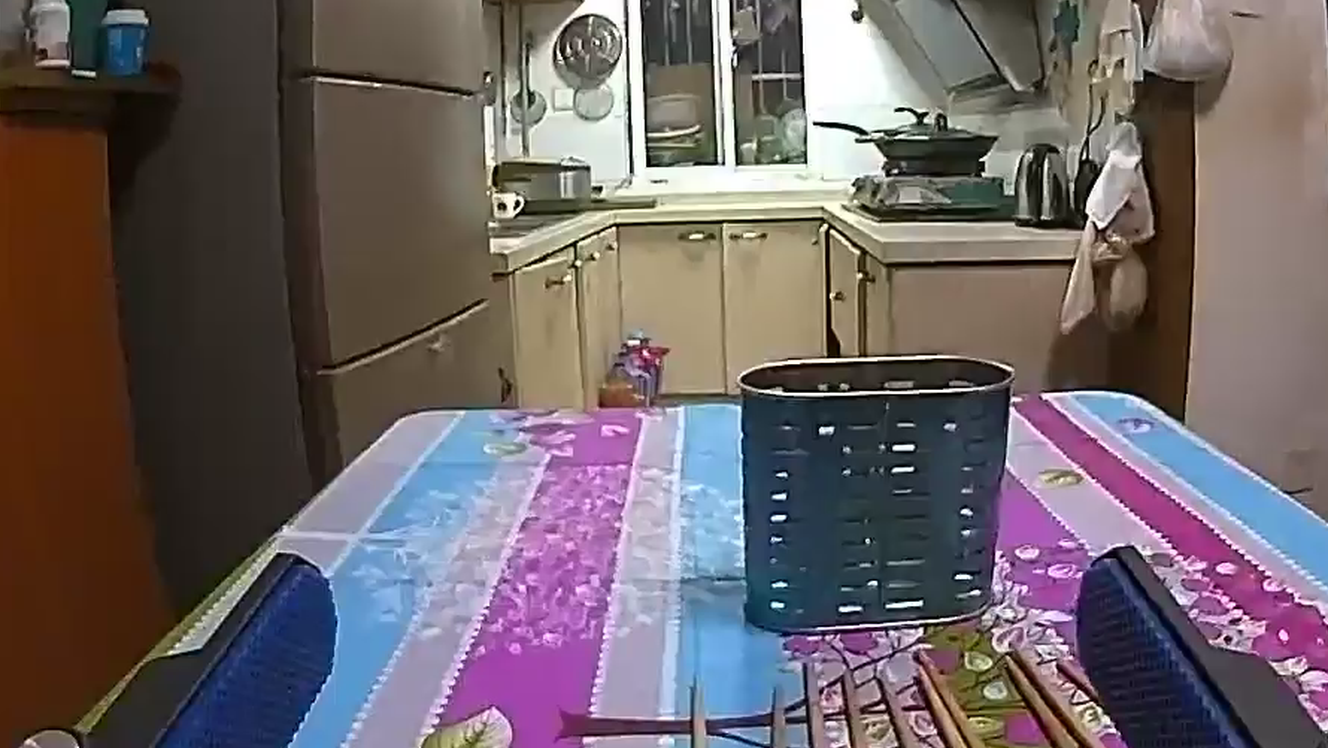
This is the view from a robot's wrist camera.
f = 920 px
Operator: Is the blue perforated utensil holder at (873, 460) too wide relative to a 10 centimeters gripper opening? (yes/no)
Robot: Yes
Operator: Would moving the blue perforated utensil holder at (873, 460) left or right bring it to the horizontal centre of the image?
Robot: Left
